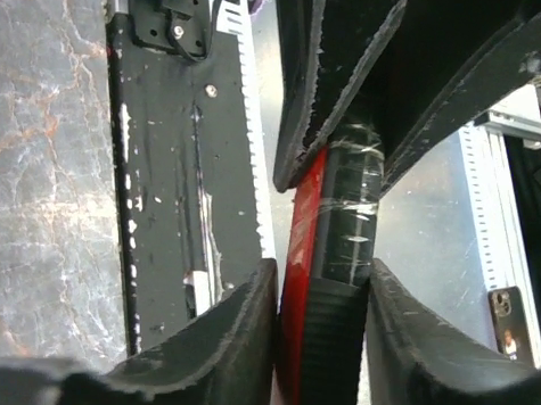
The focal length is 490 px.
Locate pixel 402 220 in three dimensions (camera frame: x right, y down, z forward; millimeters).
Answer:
(153, 20, 555)

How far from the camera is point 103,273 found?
0.36 metres

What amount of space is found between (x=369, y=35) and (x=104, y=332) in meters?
0.31

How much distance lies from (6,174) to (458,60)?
0.32 metres

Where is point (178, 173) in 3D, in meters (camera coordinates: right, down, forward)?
(-0.073, -0.023, 0.408)

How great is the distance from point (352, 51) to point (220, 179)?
1.083ft

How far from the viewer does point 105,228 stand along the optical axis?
36.7 cm

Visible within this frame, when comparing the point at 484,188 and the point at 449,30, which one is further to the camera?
the point at 484,188

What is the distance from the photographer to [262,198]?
44.9cm

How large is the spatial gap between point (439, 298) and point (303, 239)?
486mm

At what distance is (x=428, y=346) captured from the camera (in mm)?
78

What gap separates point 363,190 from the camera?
0.413ft

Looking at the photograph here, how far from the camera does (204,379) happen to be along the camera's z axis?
65mm

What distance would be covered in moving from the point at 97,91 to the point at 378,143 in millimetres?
307

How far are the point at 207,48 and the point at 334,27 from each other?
366mm

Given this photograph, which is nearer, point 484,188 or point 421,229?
point 421,229

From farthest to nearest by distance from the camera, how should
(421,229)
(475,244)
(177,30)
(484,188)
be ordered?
(484,188)
(475,244)
(421,229)
(177,30)

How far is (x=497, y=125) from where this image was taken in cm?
71.1

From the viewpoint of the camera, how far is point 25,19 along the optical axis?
366mm

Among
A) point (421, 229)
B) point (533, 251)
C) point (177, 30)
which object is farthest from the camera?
point (533, 251)

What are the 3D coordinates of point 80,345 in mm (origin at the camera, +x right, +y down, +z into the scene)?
(-125, 95, 342)

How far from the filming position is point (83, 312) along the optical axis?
0.35 metres

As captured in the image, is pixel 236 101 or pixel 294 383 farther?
pixel 236 101
